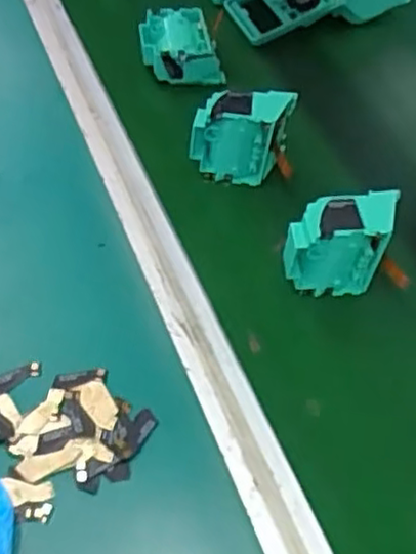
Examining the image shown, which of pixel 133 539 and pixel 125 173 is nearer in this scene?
pixel 133 539

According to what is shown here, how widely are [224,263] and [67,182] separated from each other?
14.5 cm

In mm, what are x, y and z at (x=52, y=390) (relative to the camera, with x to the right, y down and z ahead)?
(-103, 75, 459)

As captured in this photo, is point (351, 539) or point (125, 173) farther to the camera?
point (125, 173)

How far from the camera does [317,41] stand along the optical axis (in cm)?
72.2

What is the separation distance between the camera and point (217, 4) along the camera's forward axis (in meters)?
0.748

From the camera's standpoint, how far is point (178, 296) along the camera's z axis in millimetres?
512

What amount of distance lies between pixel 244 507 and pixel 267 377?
0.301ft

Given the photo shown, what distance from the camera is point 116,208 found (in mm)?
553

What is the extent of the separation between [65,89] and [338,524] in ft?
1.440

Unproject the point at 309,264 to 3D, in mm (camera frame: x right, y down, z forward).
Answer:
(72, -9, 502)

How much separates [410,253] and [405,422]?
0.151 metres

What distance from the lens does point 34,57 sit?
0.658 meters

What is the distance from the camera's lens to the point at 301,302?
52.5 centimetres

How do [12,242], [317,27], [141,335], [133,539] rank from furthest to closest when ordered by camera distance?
1. [317,27]
2. [12,242]
3. [141,335]
4. [133,539]

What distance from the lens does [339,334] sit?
509mm

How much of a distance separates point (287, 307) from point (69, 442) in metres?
0.187

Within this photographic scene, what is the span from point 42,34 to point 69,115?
13.8cm

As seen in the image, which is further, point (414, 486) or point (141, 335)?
point (141, 335)

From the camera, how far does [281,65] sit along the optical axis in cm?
70.8

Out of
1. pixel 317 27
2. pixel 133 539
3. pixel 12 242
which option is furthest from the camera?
pixel 317 27

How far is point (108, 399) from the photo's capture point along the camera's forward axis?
1.499ft

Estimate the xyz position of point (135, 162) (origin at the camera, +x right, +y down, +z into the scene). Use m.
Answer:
(-0.061, -0.098, 0.584)
